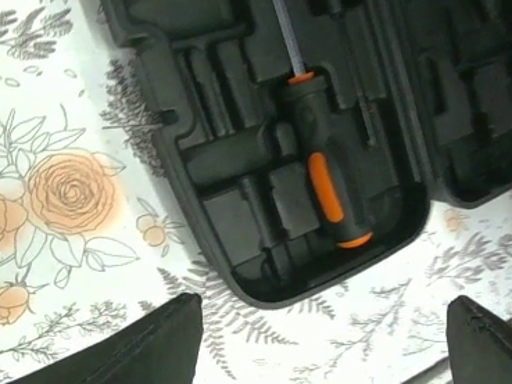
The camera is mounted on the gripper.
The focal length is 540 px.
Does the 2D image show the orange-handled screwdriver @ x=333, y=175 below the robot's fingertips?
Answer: No.
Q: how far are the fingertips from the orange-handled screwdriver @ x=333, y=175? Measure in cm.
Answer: Approximately 15.0 cm.
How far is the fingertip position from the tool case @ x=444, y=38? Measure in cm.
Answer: 27.6 cm in a straight line.
